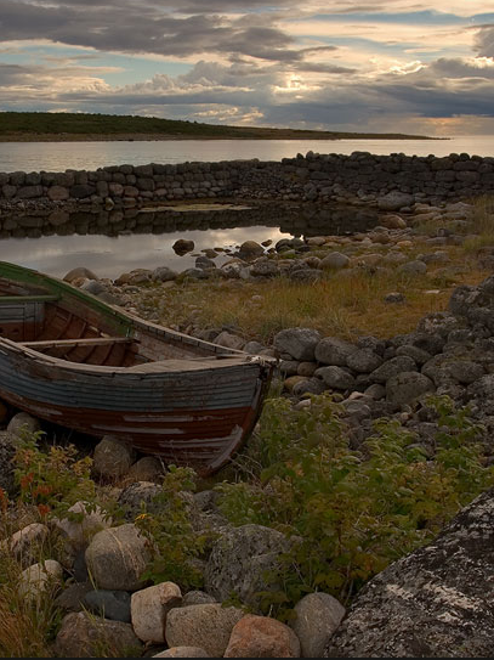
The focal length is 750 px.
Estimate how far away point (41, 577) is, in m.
3.844
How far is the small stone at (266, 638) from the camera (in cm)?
297.9
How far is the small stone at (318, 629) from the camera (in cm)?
311.7
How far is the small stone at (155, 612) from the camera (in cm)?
349.8
